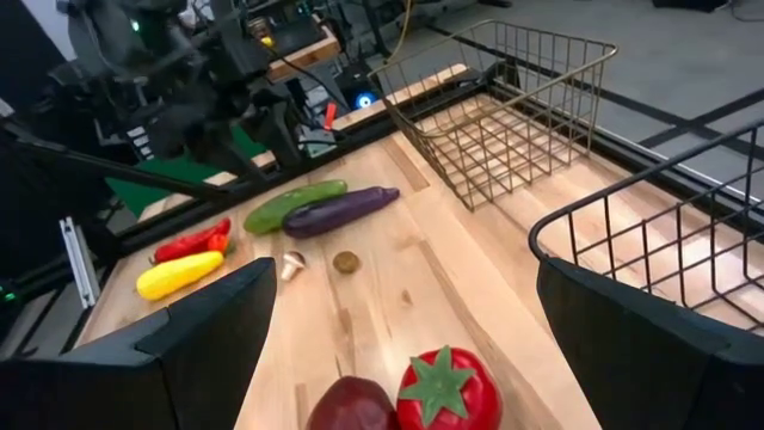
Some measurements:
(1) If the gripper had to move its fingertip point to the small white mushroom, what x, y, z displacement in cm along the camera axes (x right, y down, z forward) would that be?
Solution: (-11.9, 3.8, 37.4)
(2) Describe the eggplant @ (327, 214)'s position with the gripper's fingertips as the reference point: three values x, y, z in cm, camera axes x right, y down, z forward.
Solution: (-8.0, -1.5, 40.3)
